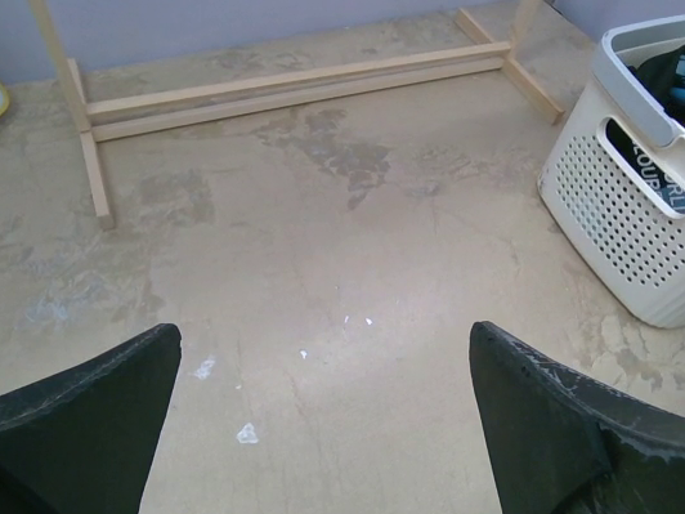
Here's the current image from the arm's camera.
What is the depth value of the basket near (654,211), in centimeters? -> That's 44.3 centimeters.
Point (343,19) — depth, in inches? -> 30.4 inches.
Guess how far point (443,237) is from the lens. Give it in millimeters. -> Around 556 millimeters.
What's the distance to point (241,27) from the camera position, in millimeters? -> I'd estimate 706 millimeters.
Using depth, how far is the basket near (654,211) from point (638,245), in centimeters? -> ~4.3 centimeters
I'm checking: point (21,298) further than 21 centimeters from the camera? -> yes
